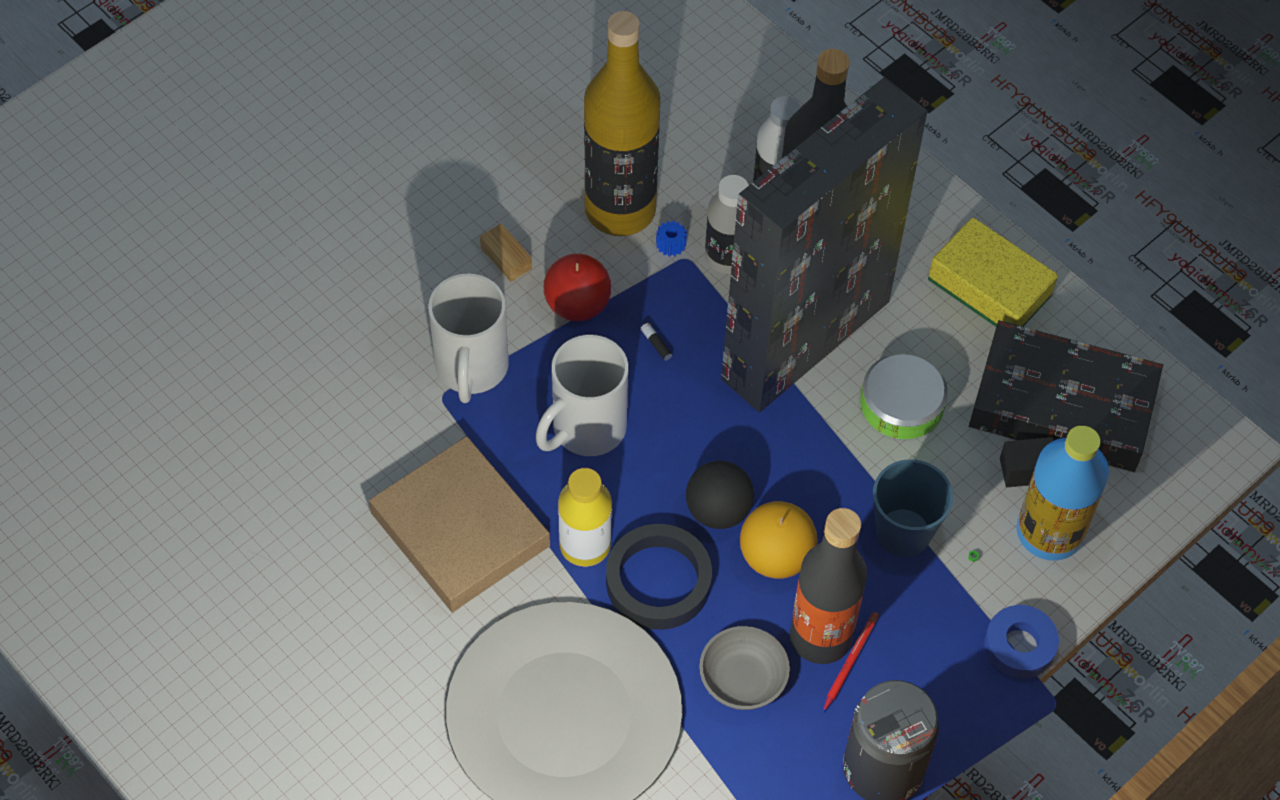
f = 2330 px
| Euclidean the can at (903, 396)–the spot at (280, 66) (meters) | 0.79 |
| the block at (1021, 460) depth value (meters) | 2.29 |
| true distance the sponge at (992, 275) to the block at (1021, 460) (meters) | 0.21 |
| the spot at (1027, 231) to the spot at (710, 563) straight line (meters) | 1.15 |
